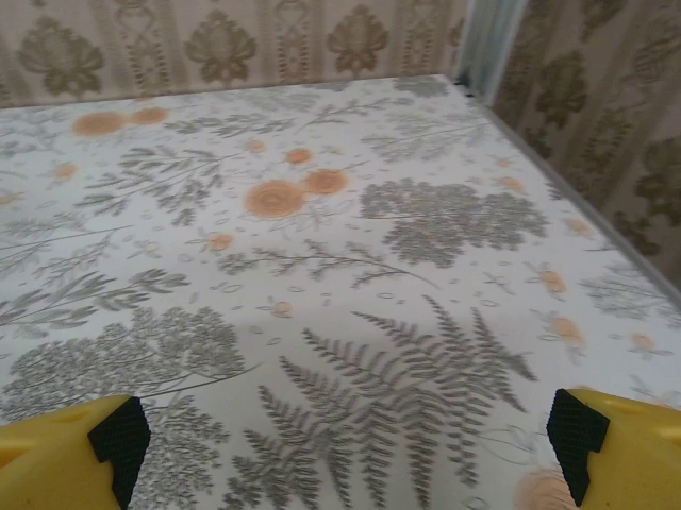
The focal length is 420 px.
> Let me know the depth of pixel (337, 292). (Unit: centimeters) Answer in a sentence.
Along the camera's viewing axis, pixel (337, 292) is 23.9 cm out.
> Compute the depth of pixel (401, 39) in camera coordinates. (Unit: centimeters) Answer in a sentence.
The estimated depth of pixel (401, 39) from the camera is 44.5 cm.
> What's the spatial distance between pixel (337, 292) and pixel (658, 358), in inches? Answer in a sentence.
The distance from pixel (337, 292) to pixel (658, 358) is 6.9 in.
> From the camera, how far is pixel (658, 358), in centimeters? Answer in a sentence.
The range from the camera to pixel (658, 358) is 22.0 cm.
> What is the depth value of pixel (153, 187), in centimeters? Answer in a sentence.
The camera is separated from pixel (153, 187) by 29.3 cm.
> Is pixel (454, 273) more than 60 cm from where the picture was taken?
no
